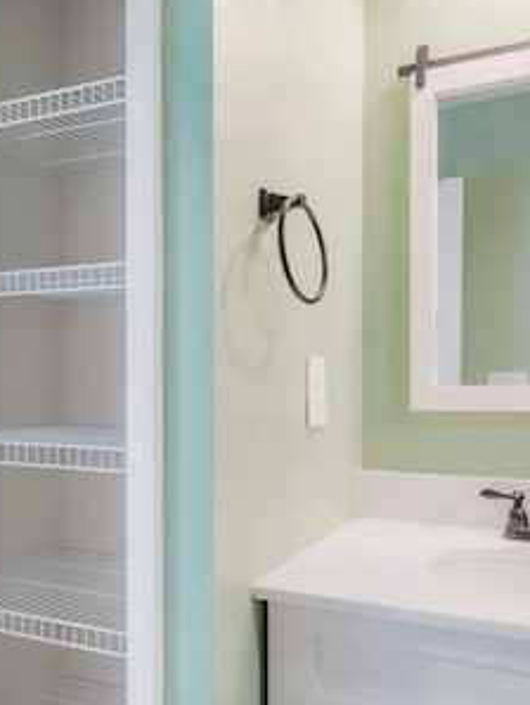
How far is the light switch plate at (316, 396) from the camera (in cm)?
137.5
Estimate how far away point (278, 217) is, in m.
1.15
